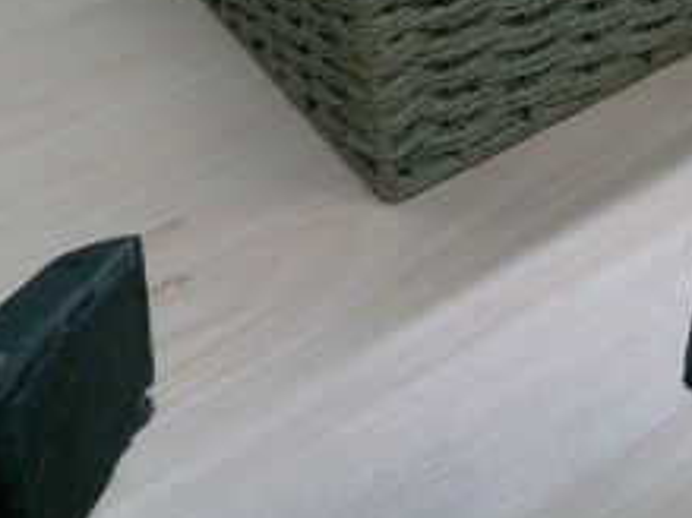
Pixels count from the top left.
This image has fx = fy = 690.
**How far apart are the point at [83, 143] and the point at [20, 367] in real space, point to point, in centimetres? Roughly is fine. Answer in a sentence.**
Going straight from the point at [83, 143] to the point at [20, 367] covers 24 cm.

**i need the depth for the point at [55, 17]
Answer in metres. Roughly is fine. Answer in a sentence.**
In this image, the depth of the point at [55, 17] is roughly 0.37 m.

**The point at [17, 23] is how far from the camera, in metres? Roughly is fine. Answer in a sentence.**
In camera coordinates, the point at [17, 23] has a depth of 0.37 m.

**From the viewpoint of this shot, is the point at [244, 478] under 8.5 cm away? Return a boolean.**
False

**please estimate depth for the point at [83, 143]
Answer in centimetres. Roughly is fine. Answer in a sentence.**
Seen from the camera, the point at [83, 143] lies at a depth of 29 cm.

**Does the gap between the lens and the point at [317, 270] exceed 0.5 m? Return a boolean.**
False

